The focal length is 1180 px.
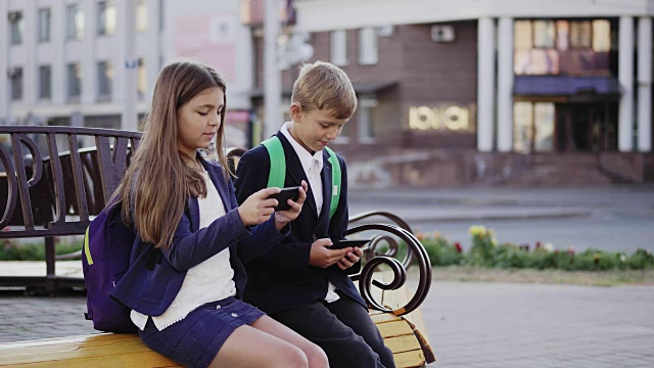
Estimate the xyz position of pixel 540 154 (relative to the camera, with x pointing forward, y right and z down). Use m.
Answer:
(42.84, 7.74, -1.06)

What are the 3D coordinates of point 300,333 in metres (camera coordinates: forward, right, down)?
(4.66, -0.10, 0.59)

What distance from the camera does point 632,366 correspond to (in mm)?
6809

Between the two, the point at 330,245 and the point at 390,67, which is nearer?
the point at 330,245

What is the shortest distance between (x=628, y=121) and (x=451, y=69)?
7114 mm

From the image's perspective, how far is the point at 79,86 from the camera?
199 feet

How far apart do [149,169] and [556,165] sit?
39204mm

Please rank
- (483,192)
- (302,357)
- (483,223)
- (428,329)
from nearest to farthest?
(302,357), (428,329), (483,223), (483,192)

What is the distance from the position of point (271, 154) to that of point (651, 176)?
126 feet

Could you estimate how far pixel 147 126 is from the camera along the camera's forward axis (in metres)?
4.27

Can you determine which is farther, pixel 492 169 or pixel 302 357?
pixel 492 169

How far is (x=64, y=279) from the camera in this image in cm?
865

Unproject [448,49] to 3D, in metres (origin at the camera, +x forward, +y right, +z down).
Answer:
(46.09, 4.73, -5.25)

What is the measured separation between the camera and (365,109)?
47.2m

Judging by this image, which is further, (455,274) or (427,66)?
(427,66)

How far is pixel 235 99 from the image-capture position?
50.8 meters

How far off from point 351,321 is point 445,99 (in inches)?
1634

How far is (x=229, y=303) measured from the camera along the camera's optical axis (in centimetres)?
420

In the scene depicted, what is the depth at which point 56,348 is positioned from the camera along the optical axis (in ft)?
13.4

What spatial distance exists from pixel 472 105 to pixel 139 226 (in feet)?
138

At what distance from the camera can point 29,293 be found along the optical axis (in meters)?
8.95

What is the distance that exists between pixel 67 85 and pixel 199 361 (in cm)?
5863

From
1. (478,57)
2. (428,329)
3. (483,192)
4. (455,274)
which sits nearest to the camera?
(428,329)
